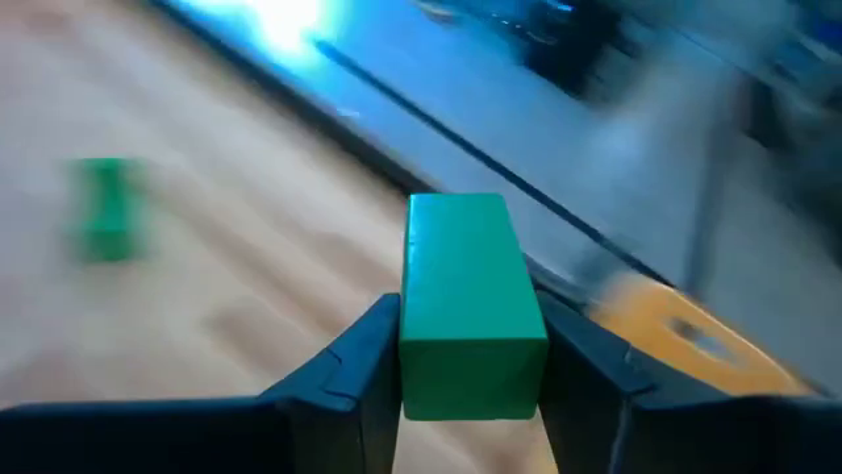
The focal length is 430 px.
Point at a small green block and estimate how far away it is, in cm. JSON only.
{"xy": [107, 190], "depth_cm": 26.5}
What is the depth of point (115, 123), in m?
0.322
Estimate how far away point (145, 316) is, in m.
0.245
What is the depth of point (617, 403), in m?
0.061
